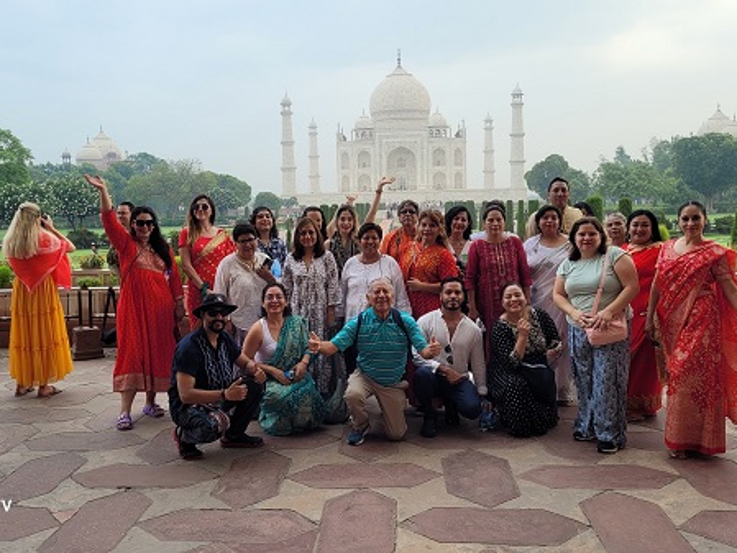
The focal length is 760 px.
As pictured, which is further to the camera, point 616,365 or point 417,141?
point 417,141

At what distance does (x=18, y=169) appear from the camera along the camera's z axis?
98.0 feet

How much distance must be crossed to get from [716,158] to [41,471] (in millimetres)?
42737

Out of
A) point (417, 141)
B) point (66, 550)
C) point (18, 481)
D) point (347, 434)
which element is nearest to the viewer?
point (66, 550)

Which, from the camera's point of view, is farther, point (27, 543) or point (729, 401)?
point (729, 401)

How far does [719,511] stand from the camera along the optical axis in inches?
108

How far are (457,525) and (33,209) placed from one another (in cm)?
312

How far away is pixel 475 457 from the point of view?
336 cm

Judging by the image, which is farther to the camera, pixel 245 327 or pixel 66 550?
pixel 245 327

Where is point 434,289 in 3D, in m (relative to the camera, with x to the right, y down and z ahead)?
(0.34, 0.07, 3.98)

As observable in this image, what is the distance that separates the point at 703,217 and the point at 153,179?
3843 cm

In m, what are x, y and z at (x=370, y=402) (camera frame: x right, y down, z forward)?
(0.01, 0.73, 4.37)

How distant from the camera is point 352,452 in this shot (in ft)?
11.3

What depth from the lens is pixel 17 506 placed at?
281 cm

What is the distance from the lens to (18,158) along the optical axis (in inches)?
1183

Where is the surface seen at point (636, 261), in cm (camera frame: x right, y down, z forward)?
(129, -7, 372)

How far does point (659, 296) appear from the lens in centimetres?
344

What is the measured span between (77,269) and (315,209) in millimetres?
7895

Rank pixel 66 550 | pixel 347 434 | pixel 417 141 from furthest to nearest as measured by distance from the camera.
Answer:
1. pixel 417 141
2. pixel 347 434
3. pixel 66 550

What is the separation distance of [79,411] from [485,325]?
2.31m

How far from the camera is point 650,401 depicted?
393cm

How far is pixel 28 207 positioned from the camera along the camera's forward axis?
14.2 ft

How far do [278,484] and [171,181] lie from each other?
38.0 metres
